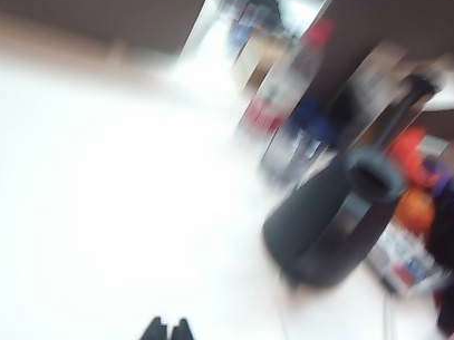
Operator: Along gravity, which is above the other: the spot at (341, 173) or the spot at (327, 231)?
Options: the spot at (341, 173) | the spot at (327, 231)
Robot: the spot at (341, 173)
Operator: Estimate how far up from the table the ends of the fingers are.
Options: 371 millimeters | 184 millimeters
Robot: 371 millimeters
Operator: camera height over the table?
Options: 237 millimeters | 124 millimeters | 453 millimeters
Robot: 453 millimeters
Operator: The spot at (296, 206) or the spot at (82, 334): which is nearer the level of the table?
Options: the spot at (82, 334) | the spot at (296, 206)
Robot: the spot at (82, 334)
